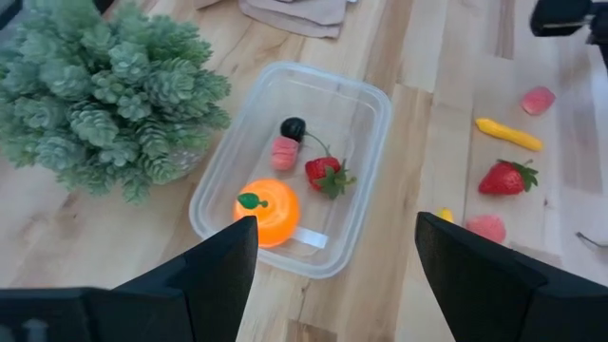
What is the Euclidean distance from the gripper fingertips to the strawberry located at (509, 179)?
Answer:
236 millimetres
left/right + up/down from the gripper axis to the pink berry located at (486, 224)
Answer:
right by 142 millimetres; down by 74 millimetres
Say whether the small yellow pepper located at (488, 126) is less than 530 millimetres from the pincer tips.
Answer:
yep
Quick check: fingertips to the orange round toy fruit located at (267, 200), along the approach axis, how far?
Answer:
115 millimetres
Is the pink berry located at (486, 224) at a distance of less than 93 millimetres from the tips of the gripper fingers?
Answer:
nope
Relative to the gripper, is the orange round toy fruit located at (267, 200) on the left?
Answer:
yep
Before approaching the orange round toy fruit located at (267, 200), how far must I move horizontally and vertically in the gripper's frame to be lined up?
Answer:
left by 40 millimetres; down by 43 millimetres
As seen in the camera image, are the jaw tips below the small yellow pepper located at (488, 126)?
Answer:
yep
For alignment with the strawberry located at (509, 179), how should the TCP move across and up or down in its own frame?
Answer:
right by 170 millimetres; down by 41 millimetres
